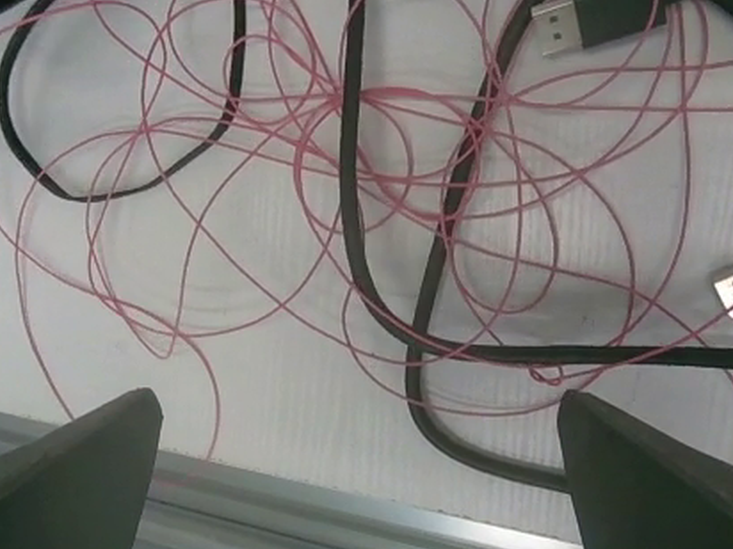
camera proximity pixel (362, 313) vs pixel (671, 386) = pixel (671, 386)
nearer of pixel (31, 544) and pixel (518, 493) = pixel (31, 544)
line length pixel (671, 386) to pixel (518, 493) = 7 centimetres
